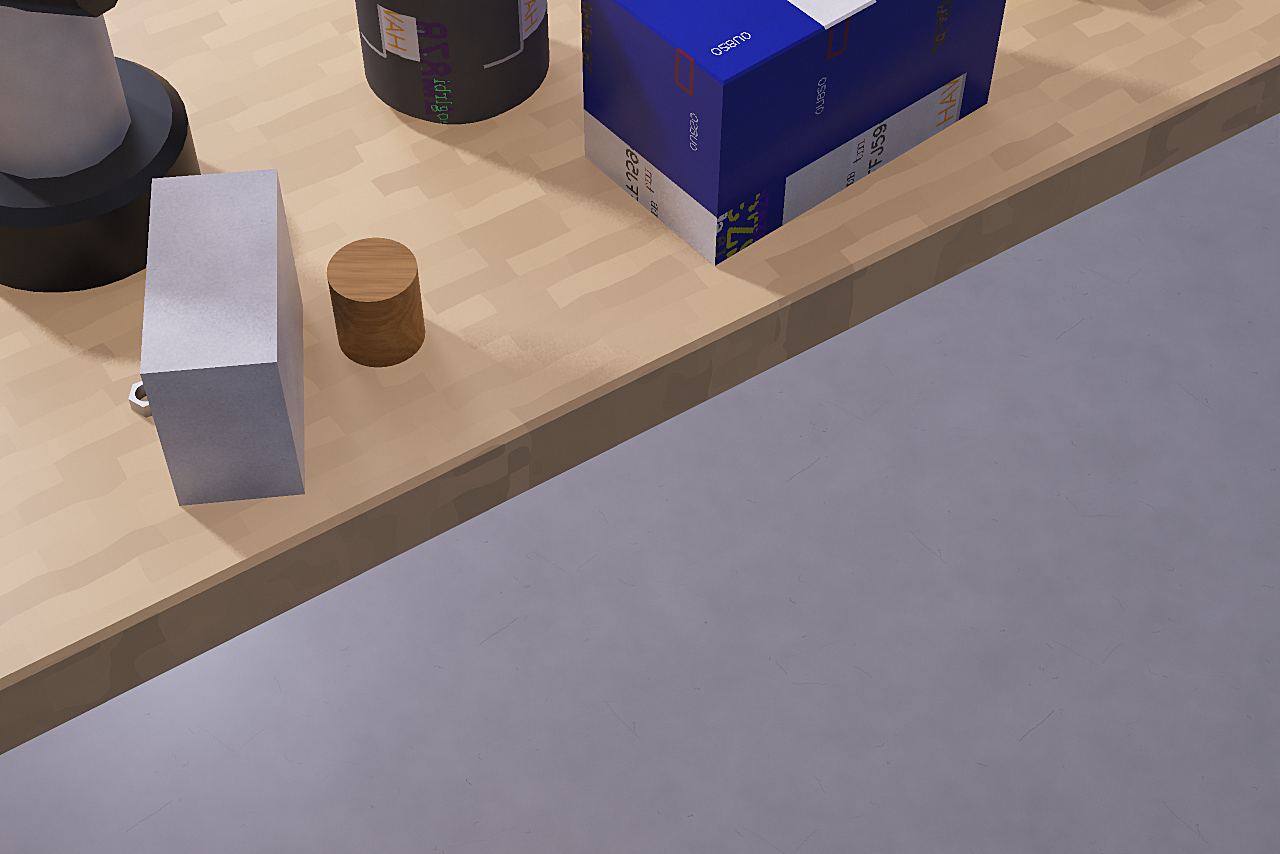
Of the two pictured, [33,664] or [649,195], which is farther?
[649,195]

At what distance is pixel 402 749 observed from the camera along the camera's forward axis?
1379 mm

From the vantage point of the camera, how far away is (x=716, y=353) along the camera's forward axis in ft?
1.886

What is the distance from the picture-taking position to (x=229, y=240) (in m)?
0.516

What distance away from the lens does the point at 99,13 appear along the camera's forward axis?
0.518 meters

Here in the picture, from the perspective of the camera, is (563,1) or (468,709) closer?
(563,1)

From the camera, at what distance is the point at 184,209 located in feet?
1.718

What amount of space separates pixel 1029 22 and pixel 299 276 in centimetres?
27.1

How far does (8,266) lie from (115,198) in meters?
0.040

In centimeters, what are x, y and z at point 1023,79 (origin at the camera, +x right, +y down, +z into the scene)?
(13.0, -11.8, 64.5)

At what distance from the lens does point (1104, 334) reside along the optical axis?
164.5 cm

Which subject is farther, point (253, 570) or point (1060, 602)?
point (1060, 602)

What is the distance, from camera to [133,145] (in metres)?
0.570

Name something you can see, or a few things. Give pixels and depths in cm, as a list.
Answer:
- block [224, 337]: 49.3 cm

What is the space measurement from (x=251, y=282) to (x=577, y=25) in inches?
8.03

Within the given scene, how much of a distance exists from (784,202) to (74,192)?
213 millimetres

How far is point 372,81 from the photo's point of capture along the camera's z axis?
62.7 centimetres

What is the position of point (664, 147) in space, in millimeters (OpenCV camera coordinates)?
(7, -84, 575)
